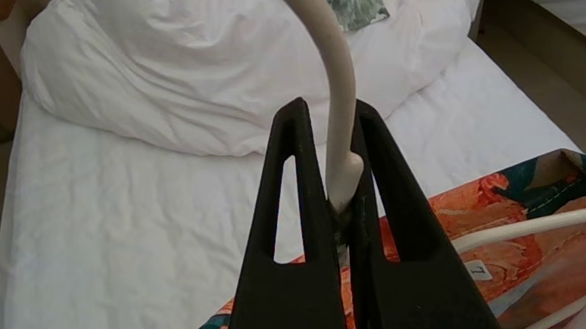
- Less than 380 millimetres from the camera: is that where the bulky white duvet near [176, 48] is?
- nope
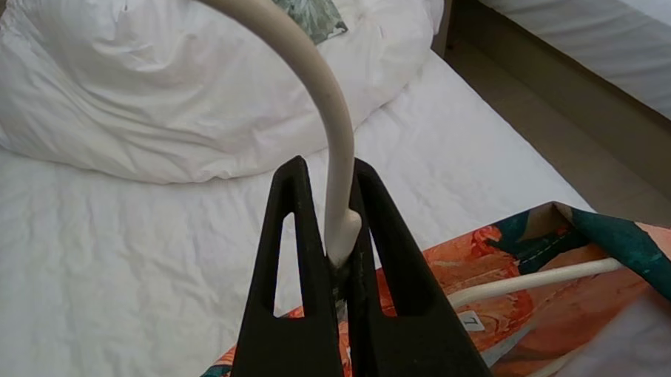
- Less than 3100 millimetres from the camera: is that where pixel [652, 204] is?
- yep
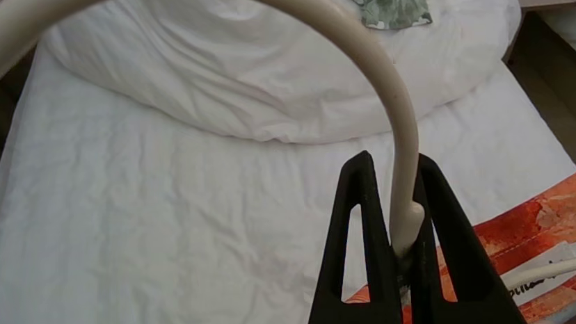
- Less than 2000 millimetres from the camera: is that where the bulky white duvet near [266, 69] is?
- yep
